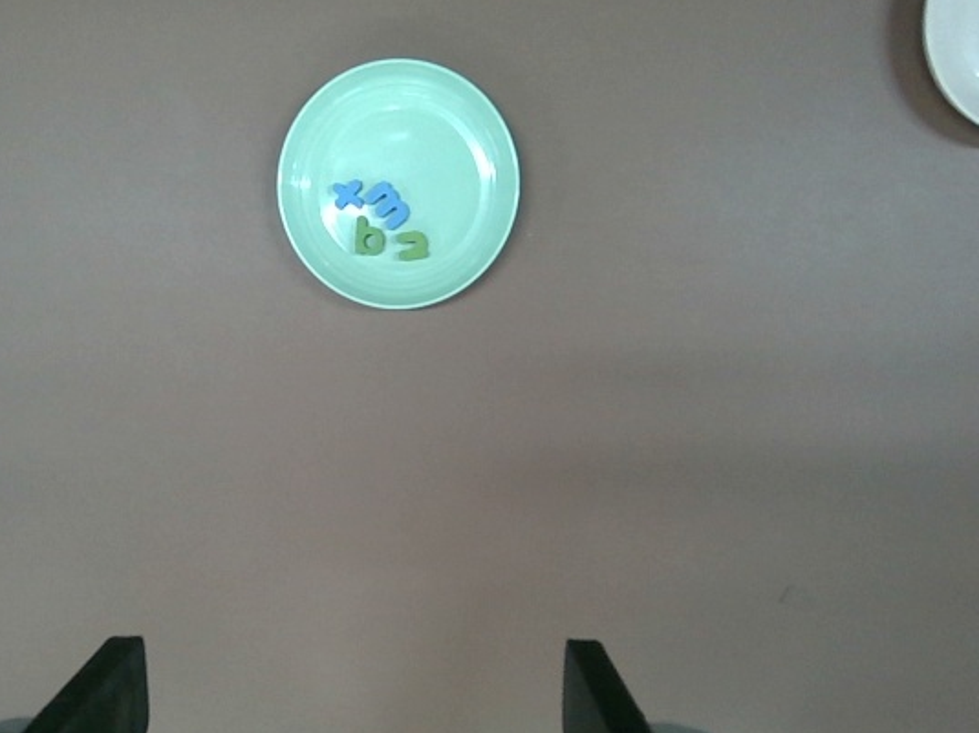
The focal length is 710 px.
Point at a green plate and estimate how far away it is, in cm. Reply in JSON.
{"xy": [399, 165], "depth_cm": 60.0}
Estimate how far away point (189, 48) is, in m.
0.593
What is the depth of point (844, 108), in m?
0.576
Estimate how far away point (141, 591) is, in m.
0.687
